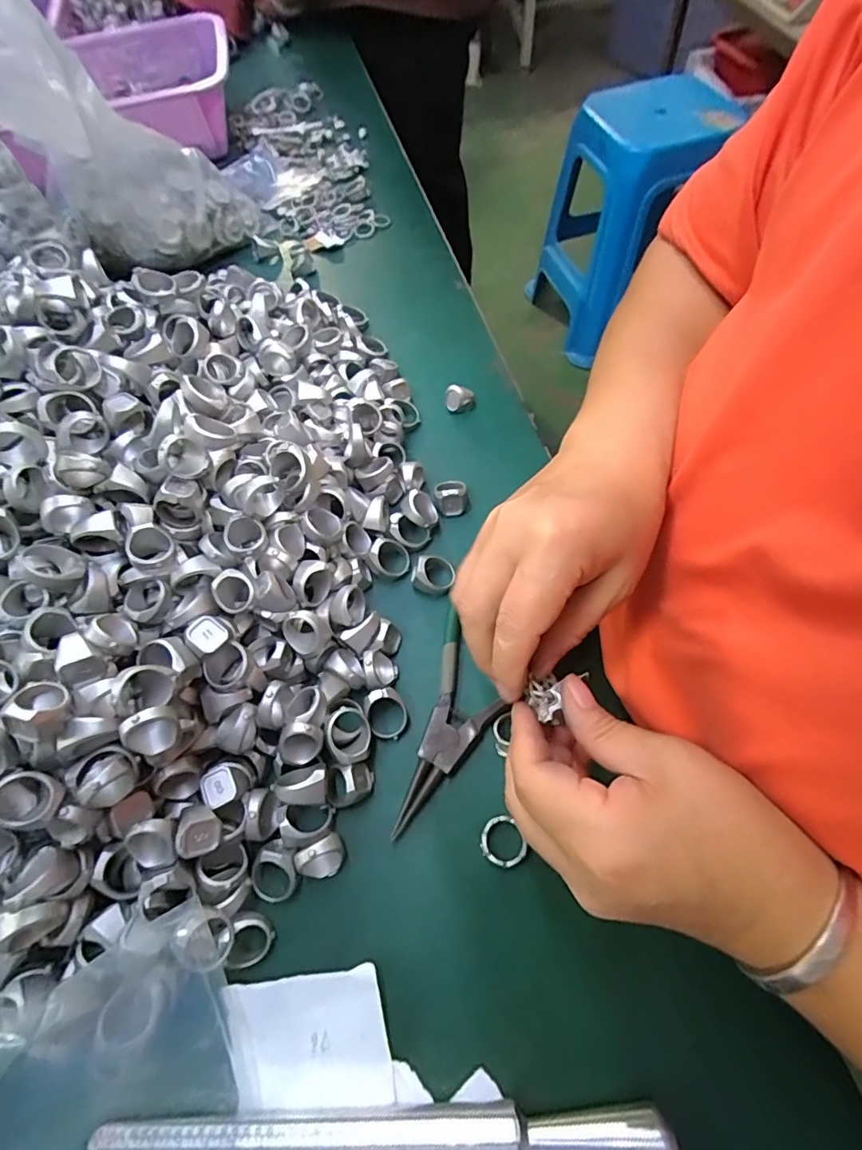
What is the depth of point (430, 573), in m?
0.334
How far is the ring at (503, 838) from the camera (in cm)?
27.1
